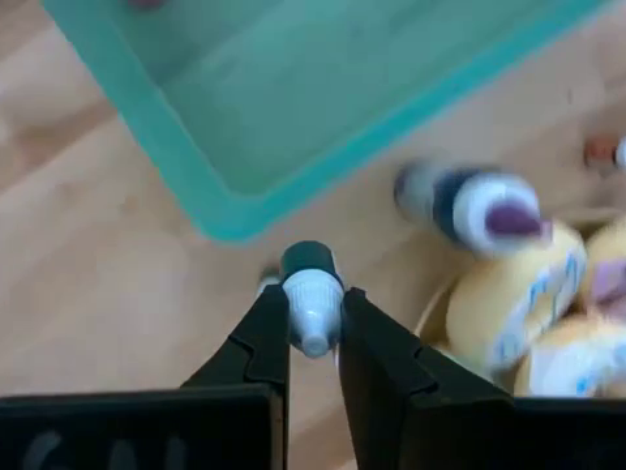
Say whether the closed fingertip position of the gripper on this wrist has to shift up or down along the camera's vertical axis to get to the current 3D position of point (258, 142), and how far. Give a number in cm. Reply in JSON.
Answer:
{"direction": "up", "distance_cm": 7.2}

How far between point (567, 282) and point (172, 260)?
216 mm

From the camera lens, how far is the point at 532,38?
0.778 ft

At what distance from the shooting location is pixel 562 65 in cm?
24.2

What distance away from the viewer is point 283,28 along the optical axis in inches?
8.94

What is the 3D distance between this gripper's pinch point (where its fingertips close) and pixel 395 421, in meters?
0.047

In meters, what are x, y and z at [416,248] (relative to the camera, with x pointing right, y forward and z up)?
(0.062, 0.258, -0.008)

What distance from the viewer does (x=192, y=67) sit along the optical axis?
22.8 cm

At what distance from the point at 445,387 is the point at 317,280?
0.045 meters

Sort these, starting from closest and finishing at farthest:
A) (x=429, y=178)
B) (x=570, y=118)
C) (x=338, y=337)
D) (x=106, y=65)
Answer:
(x=338, y=337) → (x=429, y=178) → (x=106, y=65) → (x=570, y=118)

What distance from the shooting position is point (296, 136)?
0.239 meters

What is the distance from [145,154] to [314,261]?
166 mm

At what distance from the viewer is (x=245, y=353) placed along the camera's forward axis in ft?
0.228

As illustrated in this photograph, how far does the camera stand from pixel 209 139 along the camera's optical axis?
0.776ft

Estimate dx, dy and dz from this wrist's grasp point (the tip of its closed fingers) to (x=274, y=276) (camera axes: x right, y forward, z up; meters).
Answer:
(-0.027, 0.145, -0.005)

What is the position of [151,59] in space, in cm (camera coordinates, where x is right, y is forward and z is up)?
(-8.8, 22.5, 9.6)

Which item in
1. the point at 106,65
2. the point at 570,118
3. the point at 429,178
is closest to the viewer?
the point at 429,178

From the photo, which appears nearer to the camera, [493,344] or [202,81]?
[493,344]

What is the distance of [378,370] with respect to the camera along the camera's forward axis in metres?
0.070

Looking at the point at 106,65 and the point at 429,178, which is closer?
the point at 429,178

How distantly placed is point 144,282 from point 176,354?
1.99 inches

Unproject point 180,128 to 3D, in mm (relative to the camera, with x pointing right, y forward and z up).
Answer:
(-75, 234, 60)

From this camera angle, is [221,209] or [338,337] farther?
[221,209]

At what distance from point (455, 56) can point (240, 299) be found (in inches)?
7.30

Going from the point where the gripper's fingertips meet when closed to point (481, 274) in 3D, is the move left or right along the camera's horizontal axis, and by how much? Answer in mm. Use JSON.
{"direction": "right", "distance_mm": 76}

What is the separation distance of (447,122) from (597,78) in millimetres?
86

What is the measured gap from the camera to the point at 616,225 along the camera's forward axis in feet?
0.751
